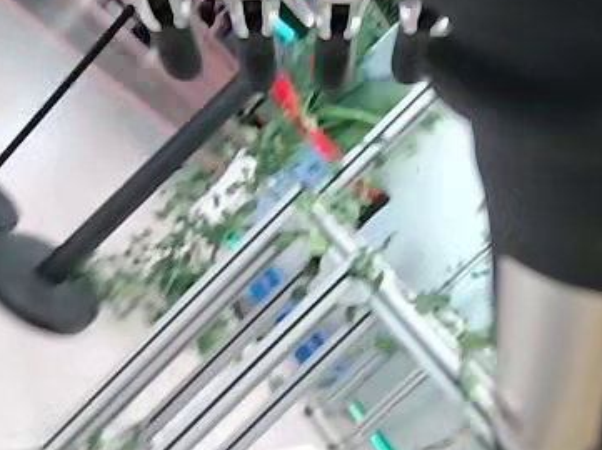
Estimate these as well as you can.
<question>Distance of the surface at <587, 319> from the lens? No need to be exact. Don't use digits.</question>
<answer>four inches</answer>
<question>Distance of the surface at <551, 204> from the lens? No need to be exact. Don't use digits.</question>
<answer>three inches</answer>
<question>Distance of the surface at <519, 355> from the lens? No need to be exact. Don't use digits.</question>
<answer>four inches</answer>
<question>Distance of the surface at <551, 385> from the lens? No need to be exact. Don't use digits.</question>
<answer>four inches</answer>
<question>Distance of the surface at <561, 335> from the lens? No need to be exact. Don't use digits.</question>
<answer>four inches</answer>
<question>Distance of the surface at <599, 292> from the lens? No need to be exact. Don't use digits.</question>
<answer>four inches</answer>
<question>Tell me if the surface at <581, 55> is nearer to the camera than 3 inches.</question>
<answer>yep</answer>
